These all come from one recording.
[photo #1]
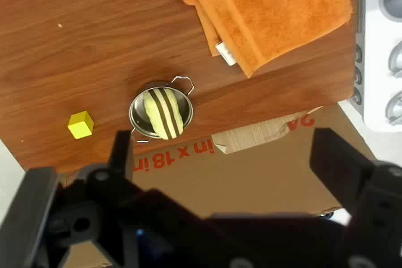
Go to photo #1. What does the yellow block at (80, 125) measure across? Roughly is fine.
approximately 4 centimetres
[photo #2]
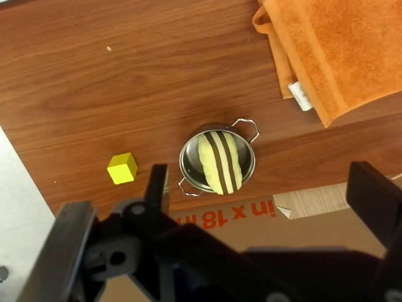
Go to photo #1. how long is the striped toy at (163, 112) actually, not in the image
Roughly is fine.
approximately 8 centimetres
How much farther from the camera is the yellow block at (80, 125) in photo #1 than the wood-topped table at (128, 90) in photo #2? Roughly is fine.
10 centimetres
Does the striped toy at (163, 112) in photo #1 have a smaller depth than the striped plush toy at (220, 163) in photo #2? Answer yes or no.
no
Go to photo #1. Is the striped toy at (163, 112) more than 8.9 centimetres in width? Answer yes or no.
no
